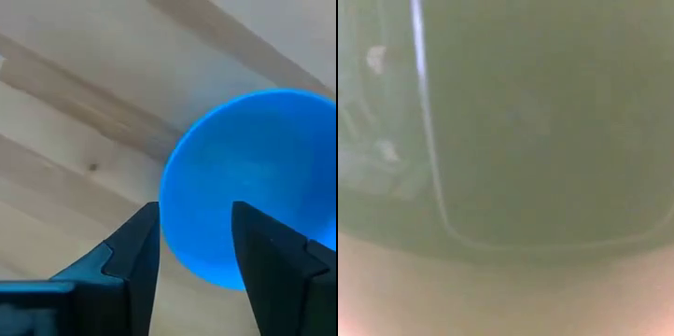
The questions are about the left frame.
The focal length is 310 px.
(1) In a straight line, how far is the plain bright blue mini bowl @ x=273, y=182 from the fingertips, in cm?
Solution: 11.2 centimeters
